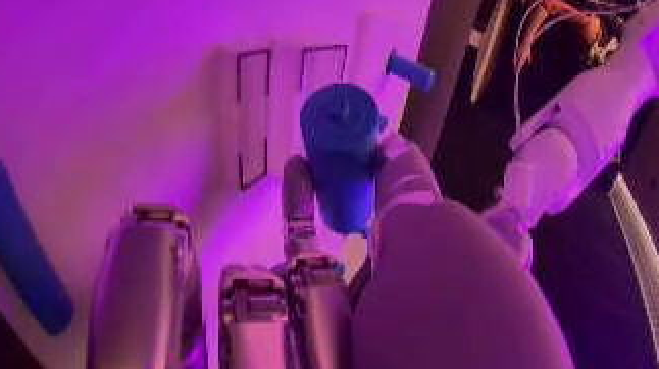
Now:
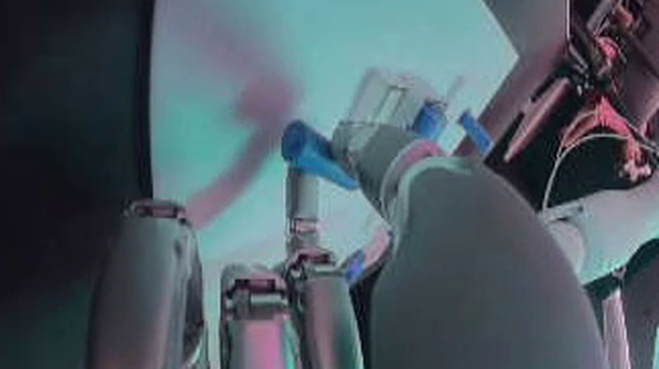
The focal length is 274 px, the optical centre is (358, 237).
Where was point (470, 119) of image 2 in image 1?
[404, 62]
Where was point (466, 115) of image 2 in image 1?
[394, 57]
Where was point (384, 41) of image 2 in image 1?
[216, 6]
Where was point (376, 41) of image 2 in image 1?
[203, 12]
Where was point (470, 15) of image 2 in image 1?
out of view
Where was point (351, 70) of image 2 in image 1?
[185, 63]
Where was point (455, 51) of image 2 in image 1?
out of view
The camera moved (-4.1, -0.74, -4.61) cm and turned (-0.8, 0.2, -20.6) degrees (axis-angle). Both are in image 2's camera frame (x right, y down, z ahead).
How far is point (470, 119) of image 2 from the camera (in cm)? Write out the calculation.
In image 1: (404, 62)
Lens distortion: too large to triangulate
Estimated depth ≈ 26.7 cm
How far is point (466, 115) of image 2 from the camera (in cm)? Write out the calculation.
In image 1: (394, 57)
Lens distortion: too large to triangulate
Estimated depth ≈ 26.8 cm
